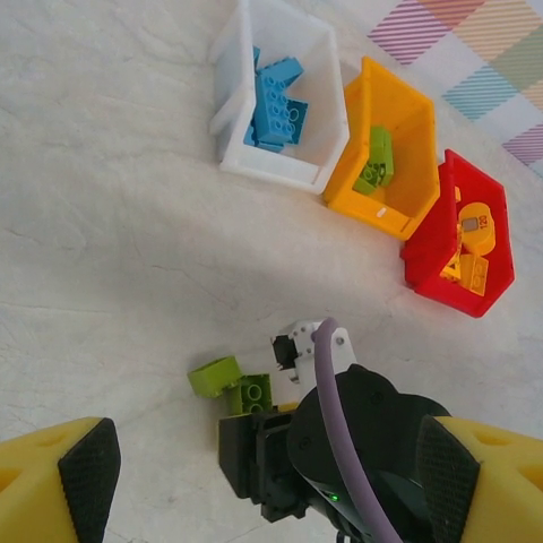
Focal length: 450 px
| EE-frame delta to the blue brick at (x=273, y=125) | 0.8 centimeters to the right, 1.1 centimeters up, 39.3 centimeters forward |
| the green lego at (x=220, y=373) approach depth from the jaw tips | 21.6 centimeters |
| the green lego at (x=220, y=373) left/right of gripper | Left |
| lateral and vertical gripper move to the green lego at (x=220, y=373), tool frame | 3.6 centimeters to the left, 15.6 centimeters down |
